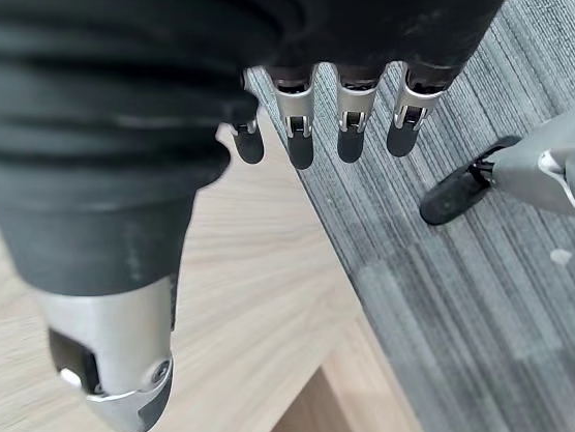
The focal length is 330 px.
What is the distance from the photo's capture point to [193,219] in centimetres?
32.0

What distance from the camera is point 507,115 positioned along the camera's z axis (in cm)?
54.1

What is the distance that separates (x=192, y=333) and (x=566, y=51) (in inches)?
26.08

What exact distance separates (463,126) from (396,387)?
483 millimetres

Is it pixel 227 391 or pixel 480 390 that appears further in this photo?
pixel 480 390

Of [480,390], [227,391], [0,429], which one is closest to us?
[0,429]

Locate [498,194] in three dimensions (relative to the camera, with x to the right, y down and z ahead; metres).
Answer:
(0.357, -0.036, 0.555)

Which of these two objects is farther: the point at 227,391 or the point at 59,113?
the point at 227,391

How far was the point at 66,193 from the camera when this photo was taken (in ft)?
0.150

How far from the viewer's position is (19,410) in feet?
0.503

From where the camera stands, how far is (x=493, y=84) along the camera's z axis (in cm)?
54.5

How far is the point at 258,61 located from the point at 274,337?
0.323 metres

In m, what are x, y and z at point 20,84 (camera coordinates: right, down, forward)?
(-0.033, -0.016, 0.041)

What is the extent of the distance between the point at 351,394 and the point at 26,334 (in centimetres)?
57.2

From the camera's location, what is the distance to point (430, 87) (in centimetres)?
12.8

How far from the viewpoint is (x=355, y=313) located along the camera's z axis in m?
0.586

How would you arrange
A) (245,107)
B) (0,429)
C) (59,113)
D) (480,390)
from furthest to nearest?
(480,390) > (0,429) > (245,107) > (59,113)

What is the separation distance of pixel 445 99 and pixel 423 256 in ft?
0.907

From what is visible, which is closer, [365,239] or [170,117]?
[170,117]

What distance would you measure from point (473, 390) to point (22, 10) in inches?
29.60

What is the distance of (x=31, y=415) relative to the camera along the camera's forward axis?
0.157 m

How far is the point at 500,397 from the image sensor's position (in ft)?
1.891

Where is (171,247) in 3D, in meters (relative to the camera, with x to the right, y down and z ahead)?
(-0.022, 0.006, 0.062)
